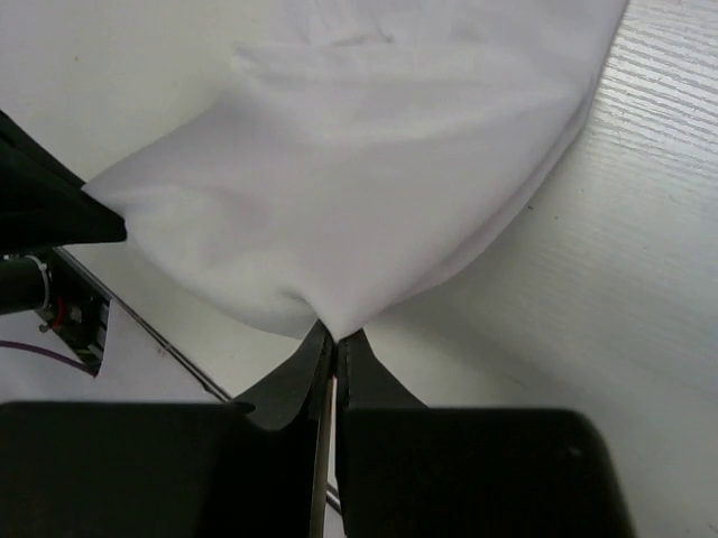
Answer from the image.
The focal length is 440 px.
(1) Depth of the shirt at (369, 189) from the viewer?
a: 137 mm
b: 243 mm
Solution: b
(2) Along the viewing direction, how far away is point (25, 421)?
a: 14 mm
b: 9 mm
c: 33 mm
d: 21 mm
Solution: c
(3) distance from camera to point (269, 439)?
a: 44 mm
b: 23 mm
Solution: a
